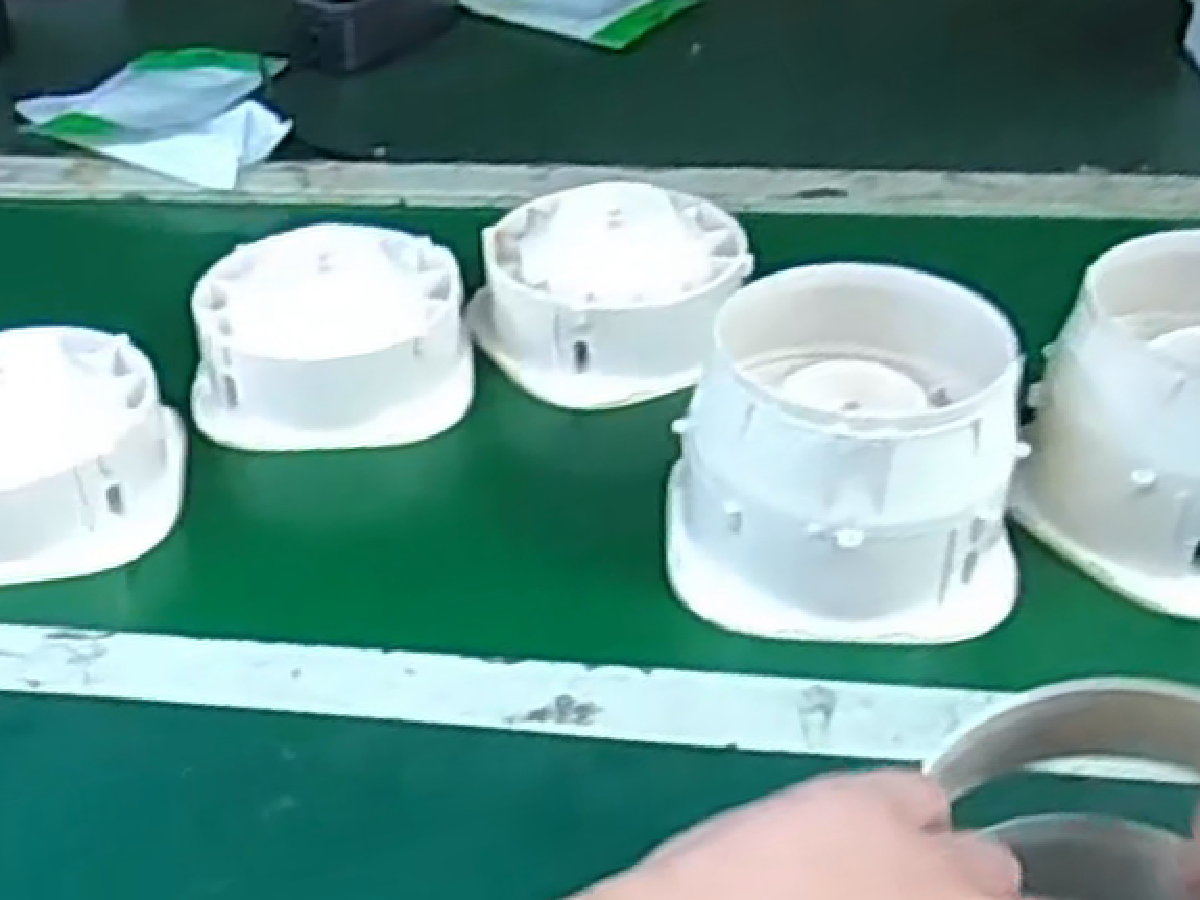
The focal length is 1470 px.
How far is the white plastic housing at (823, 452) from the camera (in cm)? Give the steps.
Edge pixels: (845, 263), (845, 642)
True size ≈ 15.3 cm
Apparent size = 642 - 263 = 379 px
Depth = focal length * true size / apparent size = 1470 * 15.3 / 379 = 59.3 cm
